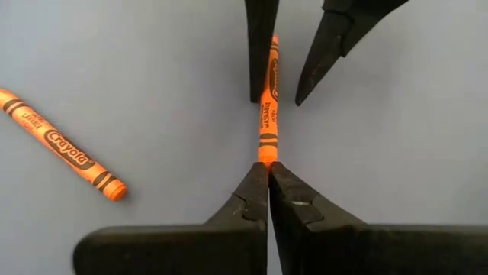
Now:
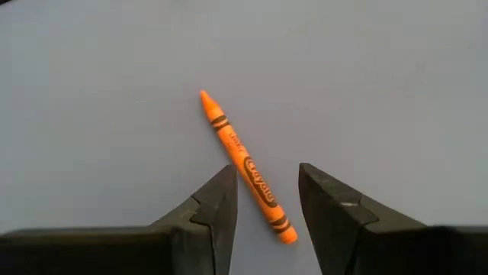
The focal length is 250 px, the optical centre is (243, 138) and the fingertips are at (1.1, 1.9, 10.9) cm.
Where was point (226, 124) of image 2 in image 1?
[17, 106]
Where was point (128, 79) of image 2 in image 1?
out of view
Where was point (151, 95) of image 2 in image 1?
out of view
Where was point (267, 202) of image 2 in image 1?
[78, 165]
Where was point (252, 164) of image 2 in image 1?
[56, 136]
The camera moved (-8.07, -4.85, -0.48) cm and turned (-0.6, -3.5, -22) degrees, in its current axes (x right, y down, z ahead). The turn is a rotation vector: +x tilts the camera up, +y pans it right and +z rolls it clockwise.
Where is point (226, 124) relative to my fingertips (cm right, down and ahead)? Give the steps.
Match in image 1: (17, 106)
Lens distortion: small
With the camera's turn undone = (17, 106) rotated by (0.6, 3.5, 22) degrees = (69, 29)
Shift in x = 69 - 226 = -157 px
Pixels from centre = 69 - 243 = -174 px
Depth = (focal length * move right - pixels from centre * move ahead) / shift = (250 * (-8.07) - (-174) * (-0.48)) / (-157) = (-2017.5 - 83.52) / (-157) = -2101.02 / (-157) = 13.4 cm
Right of the camera = (x - centre x) * depth / focal length = (226 - 243) * 13.4 / 250 = -0.9 cm
Down from the camera = (y - centre y) * depth / focal length = (124 - 138) * 13.4 / 250 = -0.8 cm
From the fingertips = (right, down, depth) - fingertips = (-0.9, -0.8, 13.4) - (1.1, 1.9, 10.9) = (-2.0, -2.7, 2.5) cm
Between the fingers? no
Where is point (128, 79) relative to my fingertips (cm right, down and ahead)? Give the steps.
Match in image 1: out of view, so can't triangulate
Depth ~ 13.5 cm
Right of the camera = (x - centre x) * depth / focal length = (128 - 243) * 13.5 / 250 = -6.2 cm
Down from the camera = (y - centre y) * depth / focal length = (79 - 138) * 13.5 / 250 = -3.2 cm
From the fingertips = (right, down, depth) - fingertips = (-6.2, -3.2, 13.5) - (1.1, 1.9, 10.9) = (-7.3, -5.1, 2.6) cm
Between the fingers? no
